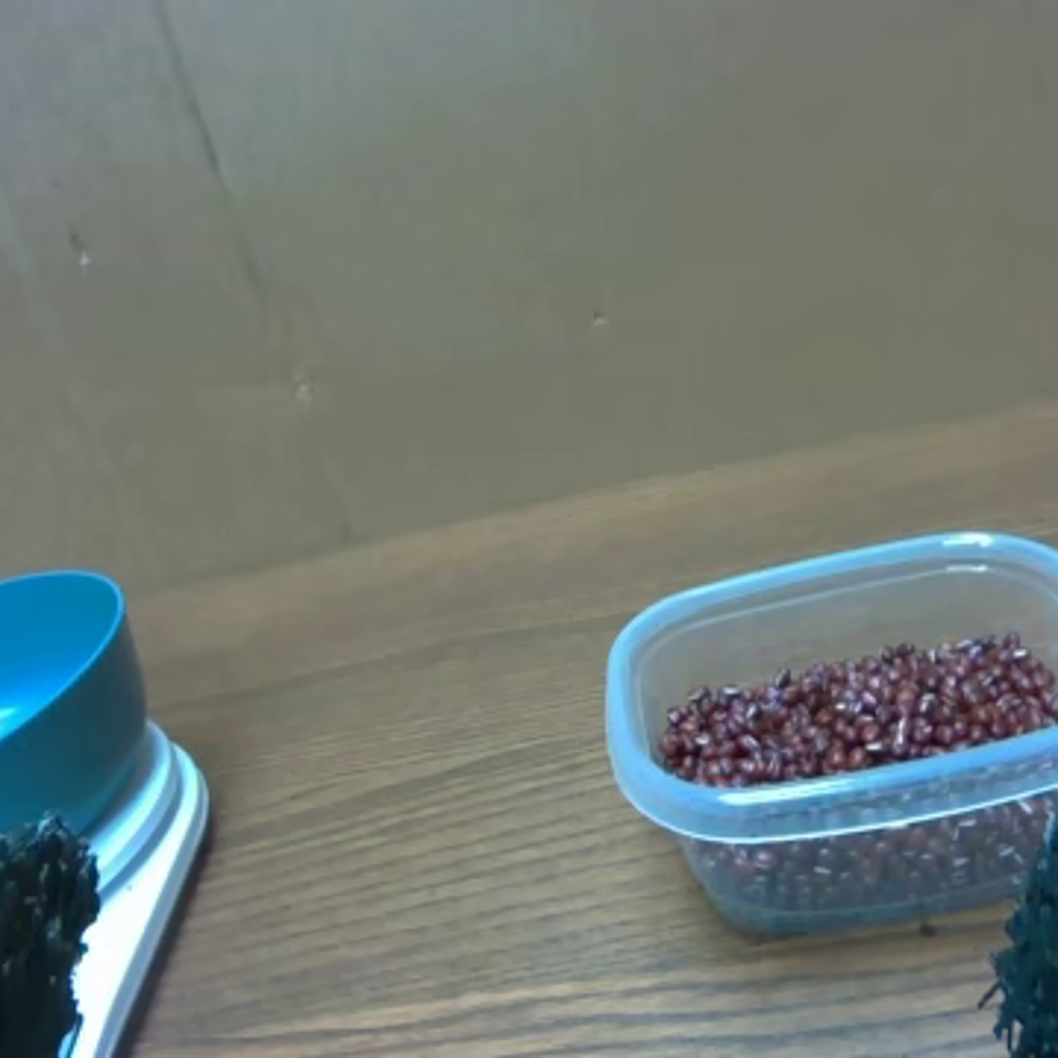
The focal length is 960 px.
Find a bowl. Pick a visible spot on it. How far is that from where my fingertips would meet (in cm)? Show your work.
Where the fingertips would meet: pixel (563, 874), depth ≈ 9.5 cm
Bowl: pixel (889, 841), depth ≈ 26.1 cm
Ahead = object depth - fingertip depth = 26.1 - 9.5 = 16.6 cm
Right of the fingertips ≈ 8.9 cm
Down from the fingertips ≈ 5.2 cm
Distance = sqrt(ahead^2 + right^2 + down^2) = sqrt(16.6^2 + 8.9^2 + 5.2^2) = 19.5 cm
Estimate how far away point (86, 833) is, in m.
0.350
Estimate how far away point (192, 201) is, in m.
0.554
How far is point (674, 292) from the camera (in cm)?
57.8
